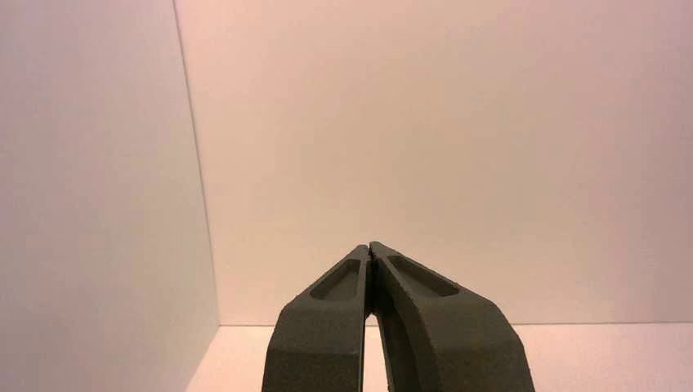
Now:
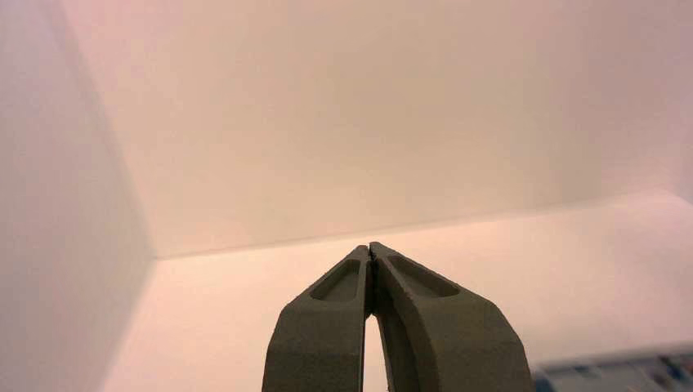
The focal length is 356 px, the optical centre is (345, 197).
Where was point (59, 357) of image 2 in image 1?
out of view
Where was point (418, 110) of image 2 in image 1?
[484, 204]
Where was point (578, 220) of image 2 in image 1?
[668, 337]
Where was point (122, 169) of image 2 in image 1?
[205, 237]
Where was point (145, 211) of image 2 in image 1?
[215, 278]
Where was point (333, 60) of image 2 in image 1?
[404, 155]
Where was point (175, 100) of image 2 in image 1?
[261, 180]
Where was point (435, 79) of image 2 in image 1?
[501, 176]
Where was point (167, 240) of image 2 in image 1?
[229, 308]
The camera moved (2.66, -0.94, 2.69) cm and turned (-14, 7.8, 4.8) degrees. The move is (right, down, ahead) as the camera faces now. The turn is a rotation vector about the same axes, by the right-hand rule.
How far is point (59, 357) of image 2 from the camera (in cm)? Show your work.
Match in image 1: out of view, so can't triangulate
Depth ~ 45.0 cm
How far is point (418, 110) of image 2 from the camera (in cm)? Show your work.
Match in image 1: (484, 204)
Lens distortion: small
Corrected for the turn = (484, 204) rotated by (14, -7.8, -4.8) degrees = (430, 108)
Shift in x = 430 - 418 = 12 px
Pixels from centre = 430 - 345 = 85 px
Depth = (focal length * move right - pixels from centre * move ahead) / shift = (356 * 2.66 - 85 * 2.69) / 12 = (946.96 - 228.65) / 12 = 718.31 / 12 = 59.9 cm
